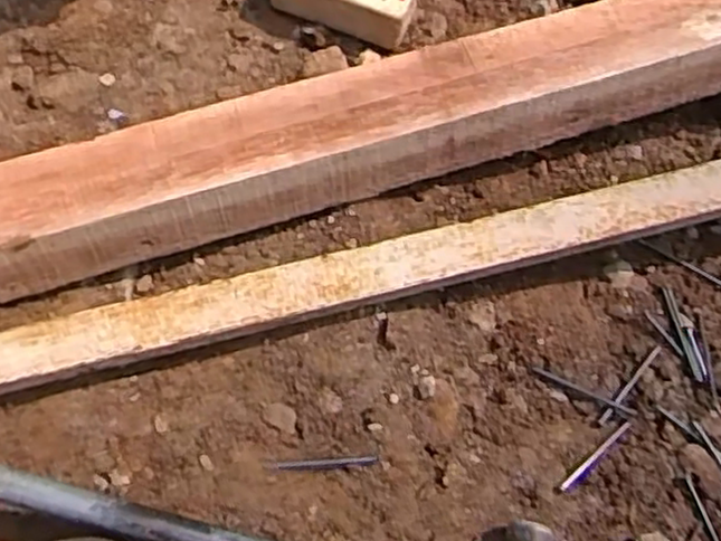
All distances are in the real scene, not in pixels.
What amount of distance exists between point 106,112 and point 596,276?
0.392 meters

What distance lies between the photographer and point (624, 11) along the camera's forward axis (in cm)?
64.3

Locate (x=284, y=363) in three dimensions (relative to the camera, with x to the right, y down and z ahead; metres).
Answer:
(-0.050, 0.061, 0.553)

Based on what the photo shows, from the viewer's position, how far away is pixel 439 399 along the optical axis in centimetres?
55.4

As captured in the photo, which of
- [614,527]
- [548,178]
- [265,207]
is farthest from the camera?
[548,178]

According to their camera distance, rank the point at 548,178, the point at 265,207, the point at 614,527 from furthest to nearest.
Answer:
the point at 548,178, the point at 265,207, the point at 614,527

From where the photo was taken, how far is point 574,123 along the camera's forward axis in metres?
0.609

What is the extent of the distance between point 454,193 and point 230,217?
169mm

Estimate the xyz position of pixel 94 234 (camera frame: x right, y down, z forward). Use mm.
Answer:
(-171, -23, 542)

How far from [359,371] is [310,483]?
7.8 centimetres

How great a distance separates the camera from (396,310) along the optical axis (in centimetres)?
57.2

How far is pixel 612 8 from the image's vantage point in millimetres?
651

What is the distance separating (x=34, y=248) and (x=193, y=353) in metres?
0.120

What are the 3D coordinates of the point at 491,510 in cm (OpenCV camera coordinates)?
(8.2, 15.0, 52.3)

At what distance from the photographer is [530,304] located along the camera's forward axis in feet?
1.935

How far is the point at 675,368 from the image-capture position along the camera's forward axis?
58.3cm

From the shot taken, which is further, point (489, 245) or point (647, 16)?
point (647, 16)

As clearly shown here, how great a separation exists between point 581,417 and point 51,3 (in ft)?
1.726

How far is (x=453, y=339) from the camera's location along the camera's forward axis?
0.573m

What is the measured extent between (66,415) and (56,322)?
0.196 feet

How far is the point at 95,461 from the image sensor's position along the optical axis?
523mm

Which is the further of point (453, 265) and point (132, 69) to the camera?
point (132, 69)
